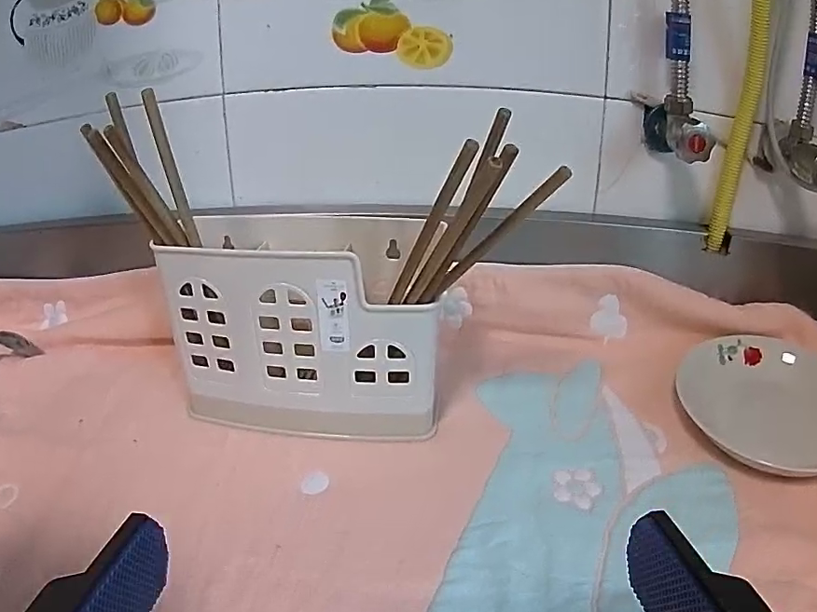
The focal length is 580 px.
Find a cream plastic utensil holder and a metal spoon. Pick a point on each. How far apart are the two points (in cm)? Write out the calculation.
Cream plastic utensil holder: pixel (278, 332), depth ≈ 36.9 cm
Metal spoon: pixel (8, 340), depth ≈ 46.8 cm
Offset in the image plane ≈ 29.9 cm
Depth offset = 46.8 - 36.9 = 9.9 cm
Distance = sqrt(offset in the image plane^2 + depth offset^2) = sqrt(29.9^2 + 9.9^2) = 31.5 cm
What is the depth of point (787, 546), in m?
0.292
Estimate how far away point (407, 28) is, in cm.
41.5
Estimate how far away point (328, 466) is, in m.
0.385
